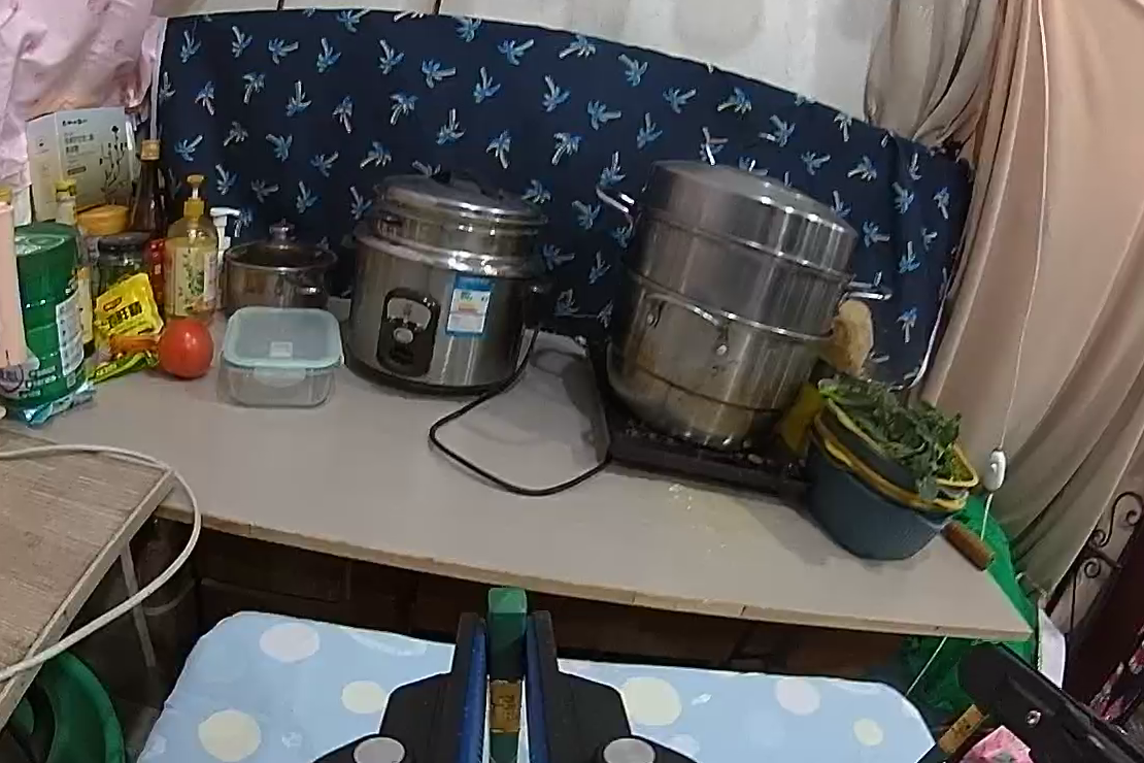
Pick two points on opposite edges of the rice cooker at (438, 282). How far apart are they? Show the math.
Real span ≈ 23.6 cm
Edge pixels: (357, 275), (540, 291)
Span in pixels = √((540 - 357)² + (291 - 275)²) = 184 px
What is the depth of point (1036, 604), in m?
0.914
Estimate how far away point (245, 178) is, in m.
0.963
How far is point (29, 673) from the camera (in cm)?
31.9
